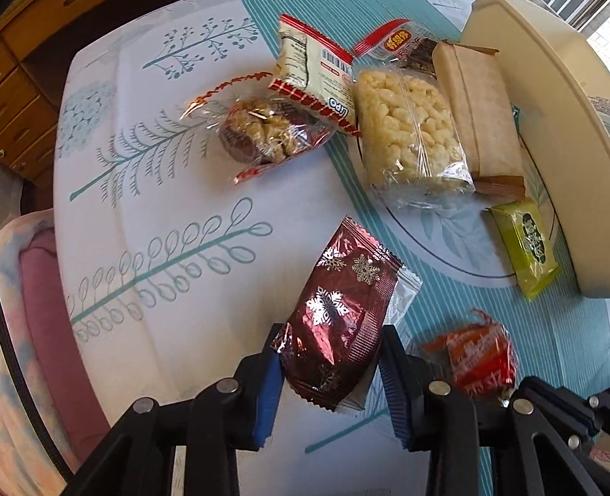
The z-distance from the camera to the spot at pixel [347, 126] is 17 cm.
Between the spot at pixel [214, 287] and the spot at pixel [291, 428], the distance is 9 cm.
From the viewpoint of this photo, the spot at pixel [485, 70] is 16 cm away.
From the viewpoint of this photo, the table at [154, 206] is 16 cm away.
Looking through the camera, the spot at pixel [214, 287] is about 15 cm away.
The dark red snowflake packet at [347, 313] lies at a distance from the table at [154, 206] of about 13 cm.
